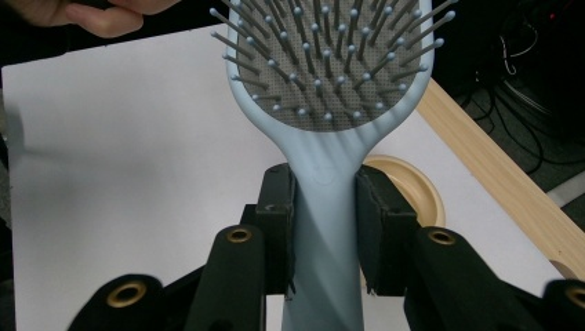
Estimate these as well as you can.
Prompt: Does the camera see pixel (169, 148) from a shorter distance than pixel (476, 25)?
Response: yes

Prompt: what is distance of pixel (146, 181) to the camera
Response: 33.9cm

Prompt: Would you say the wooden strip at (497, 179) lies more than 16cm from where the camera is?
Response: yes

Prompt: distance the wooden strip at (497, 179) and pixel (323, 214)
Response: 42.5cm

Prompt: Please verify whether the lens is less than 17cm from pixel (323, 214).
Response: yes

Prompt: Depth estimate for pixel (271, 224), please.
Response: 6.9cm

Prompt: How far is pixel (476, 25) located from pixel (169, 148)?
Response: 119.9cm

